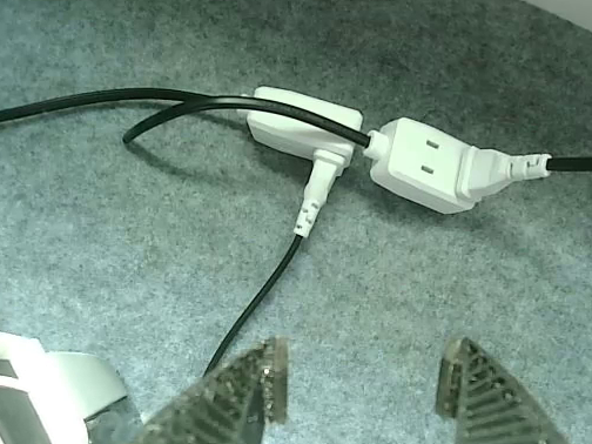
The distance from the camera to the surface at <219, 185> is 252 millimetres.
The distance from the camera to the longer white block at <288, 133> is 232 millimetres.
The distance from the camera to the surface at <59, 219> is 245 millimetres.
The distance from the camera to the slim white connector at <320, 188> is 233 millimetres.
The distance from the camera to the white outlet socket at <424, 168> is 228 millimetres.
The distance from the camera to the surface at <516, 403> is 98 millimetres.
